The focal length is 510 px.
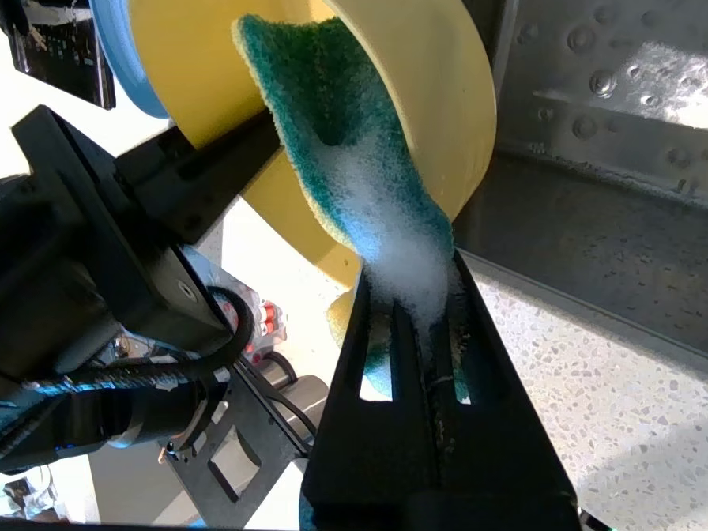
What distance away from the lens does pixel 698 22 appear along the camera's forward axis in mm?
326

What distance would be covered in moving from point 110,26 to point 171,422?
1.206 ft

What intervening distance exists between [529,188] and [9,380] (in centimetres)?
33.5

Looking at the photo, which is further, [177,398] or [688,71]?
[177,398]

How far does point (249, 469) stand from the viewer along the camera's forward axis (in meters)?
0.50

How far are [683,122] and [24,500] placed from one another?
1.76 meters

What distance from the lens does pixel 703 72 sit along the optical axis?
0.33 metres

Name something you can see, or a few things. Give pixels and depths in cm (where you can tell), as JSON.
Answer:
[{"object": "sink wall", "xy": [645, 140], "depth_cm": 36.7}, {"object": "sponge", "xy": [346, 132]}, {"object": "bowl", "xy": [439, 85]}]

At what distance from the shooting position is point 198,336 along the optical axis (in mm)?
176

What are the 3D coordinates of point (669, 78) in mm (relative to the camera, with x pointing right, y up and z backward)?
(219, 129, -346)

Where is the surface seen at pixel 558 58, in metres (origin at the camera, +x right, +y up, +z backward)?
(0.161, 0.162, -0.396)

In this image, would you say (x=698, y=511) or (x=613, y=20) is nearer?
(x=698, y=511)

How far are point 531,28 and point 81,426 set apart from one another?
1.616 ft

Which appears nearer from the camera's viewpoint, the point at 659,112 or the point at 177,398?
the point at 659,112

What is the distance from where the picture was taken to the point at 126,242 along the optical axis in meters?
0.17

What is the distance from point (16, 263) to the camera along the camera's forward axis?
16.9 centimetres

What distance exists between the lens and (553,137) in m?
0.41

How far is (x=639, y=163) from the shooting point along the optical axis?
0.37 m
